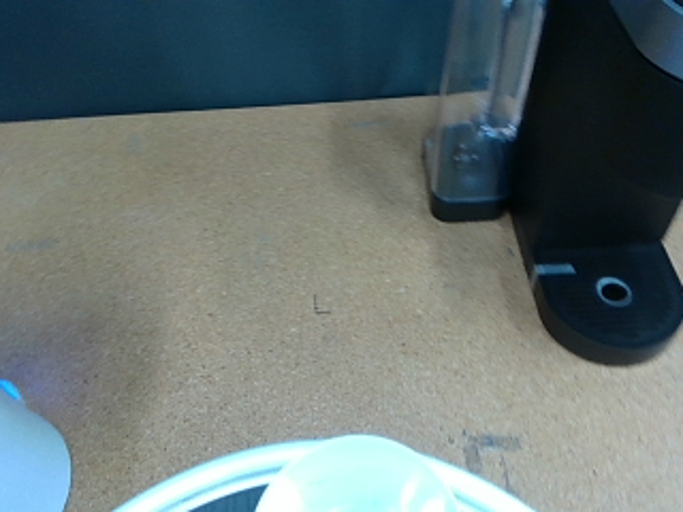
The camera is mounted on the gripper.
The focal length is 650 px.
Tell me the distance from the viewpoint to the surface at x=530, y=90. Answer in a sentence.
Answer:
In this image, the depth of the surface at x=530, y=90 is roughly 0.560 m.
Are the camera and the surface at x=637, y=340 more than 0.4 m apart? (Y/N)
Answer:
Y
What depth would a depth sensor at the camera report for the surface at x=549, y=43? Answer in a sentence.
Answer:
The distance between the camera and the surface at x=549, y=43 comes out to 0.508 m.
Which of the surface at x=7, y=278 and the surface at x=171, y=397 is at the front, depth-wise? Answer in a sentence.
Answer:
When the surface at x=7, y=278 and the surface at x=171, y=397 are compared by distance to the camera, the closer is the surface at x=171, y=397.
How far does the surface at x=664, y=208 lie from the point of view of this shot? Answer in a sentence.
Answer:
The range from the camera to the surface at x=664, y=208 is 0.556 m.
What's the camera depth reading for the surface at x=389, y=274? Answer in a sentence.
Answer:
In this image, the depth of the surface at x=389, y=274 is roughly 0.612 m.
